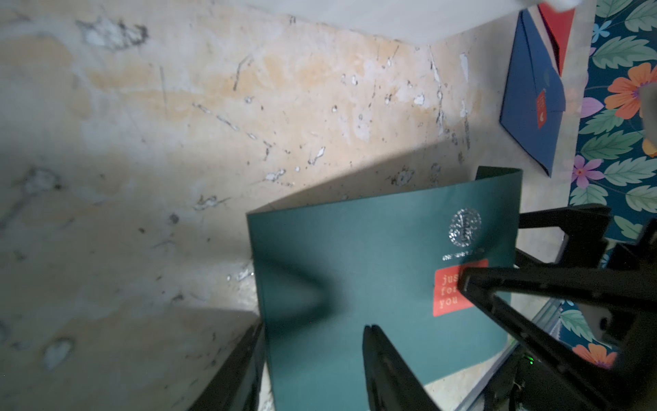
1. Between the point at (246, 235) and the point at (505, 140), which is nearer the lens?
Of the point at (505, 140) and the point at (246, 235), the shallower in depth is the point at (246, 235).
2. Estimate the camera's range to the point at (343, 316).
The point at (343, 316) has a depth from the camera of 10.5 centimeters.
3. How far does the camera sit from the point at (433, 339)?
From the viewpoint of this photo, the point at (433, 339) is 12.7 centimeters away.
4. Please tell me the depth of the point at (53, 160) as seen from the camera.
The point at (53, 160) sits 6.0 centimeters from the camera.
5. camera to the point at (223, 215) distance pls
The point at (223, 215) has a depth from the camera of 8.4 centimeters.
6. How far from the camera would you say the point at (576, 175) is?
The z-distance from the camera to the point at (576, 175) is 50.1 centimeters.
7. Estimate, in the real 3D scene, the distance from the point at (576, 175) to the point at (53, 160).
Going straight from the point at (576, 175) to the point at (53, 160) covers 77.4 centimeters.
